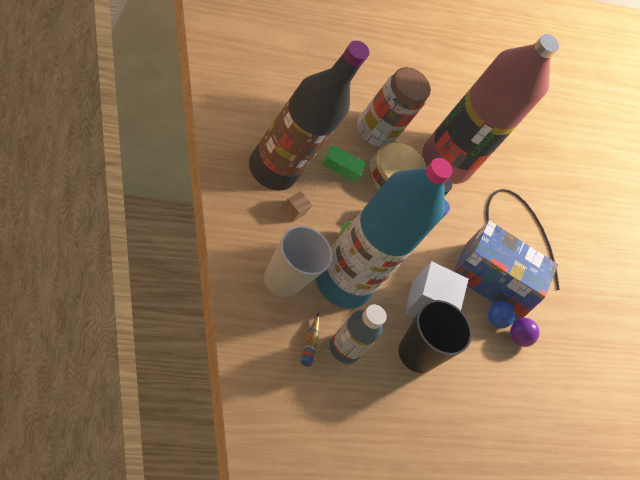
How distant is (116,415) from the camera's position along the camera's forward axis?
1947 millimetres

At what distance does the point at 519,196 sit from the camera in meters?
2.690

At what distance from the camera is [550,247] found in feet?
8.741

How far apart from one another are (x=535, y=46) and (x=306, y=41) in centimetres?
40.2

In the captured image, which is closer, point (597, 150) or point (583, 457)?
point (583, 457)

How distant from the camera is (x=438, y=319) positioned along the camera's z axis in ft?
8.032

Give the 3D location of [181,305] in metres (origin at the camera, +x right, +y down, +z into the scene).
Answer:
(-0.261, 0.123, 3.293)

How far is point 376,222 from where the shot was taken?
90.74 inches

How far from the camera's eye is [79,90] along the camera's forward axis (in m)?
2.222

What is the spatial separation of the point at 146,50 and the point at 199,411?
680 millimetres

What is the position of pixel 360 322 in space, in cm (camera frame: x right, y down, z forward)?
(5.4, 11.1, 234.8)

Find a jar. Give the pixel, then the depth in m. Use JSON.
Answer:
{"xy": [394, 107], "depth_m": 2.542}

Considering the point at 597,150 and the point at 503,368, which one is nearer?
the point at 503,368

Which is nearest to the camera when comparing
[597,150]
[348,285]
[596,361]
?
[348,285]

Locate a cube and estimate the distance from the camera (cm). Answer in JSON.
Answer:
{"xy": [436, 288], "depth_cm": 246.2}

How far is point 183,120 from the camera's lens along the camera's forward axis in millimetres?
3164

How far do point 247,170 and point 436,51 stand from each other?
44.4cm

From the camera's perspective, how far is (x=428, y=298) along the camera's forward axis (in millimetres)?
2451

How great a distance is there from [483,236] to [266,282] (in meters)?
0.335
